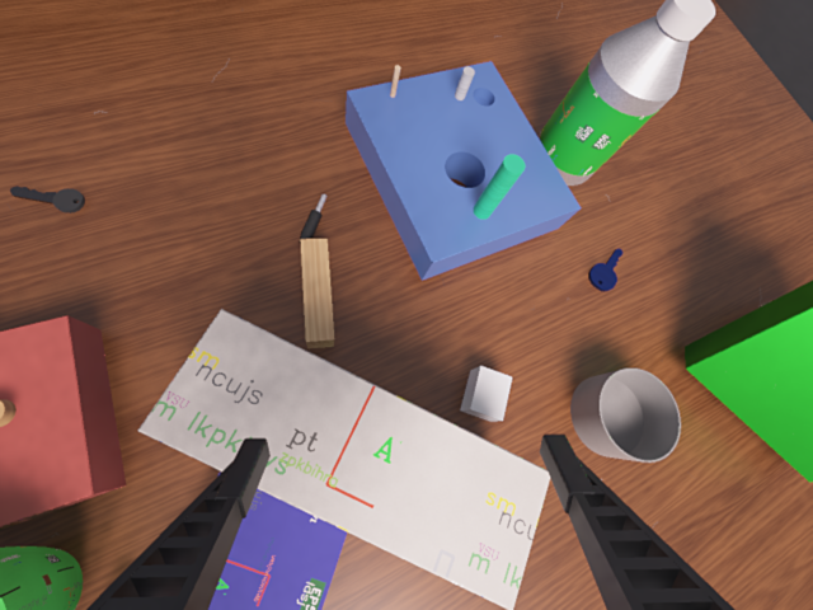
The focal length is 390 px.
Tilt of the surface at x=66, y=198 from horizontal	1 degree
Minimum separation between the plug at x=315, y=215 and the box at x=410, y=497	83 mm
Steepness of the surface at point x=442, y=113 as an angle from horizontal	0 degrees
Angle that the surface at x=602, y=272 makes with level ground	0 degrees
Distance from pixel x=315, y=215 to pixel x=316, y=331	97 mm
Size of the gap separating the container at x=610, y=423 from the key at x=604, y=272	75 mm
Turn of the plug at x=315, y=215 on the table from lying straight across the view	73 degrees
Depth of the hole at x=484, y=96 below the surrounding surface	10 mm
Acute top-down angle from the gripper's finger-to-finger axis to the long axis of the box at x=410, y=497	26 degrees
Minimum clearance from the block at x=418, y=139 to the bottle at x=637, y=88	16 mm
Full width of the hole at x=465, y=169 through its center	34 mm
